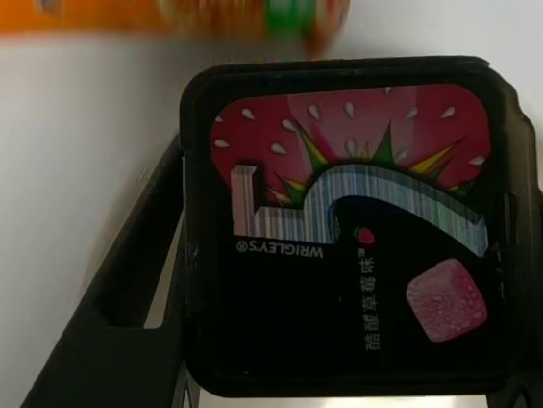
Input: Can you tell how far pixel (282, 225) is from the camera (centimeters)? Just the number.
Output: 9.1
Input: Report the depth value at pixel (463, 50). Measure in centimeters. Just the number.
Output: 26.7
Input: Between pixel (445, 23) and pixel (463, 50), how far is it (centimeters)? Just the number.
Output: 1.4
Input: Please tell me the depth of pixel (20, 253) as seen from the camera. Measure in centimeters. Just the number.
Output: 26.6
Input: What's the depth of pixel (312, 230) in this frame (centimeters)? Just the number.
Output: 9.1
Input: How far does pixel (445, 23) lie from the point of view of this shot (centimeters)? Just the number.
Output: 26.8
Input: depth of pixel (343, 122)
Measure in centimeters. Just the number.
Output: 9.1
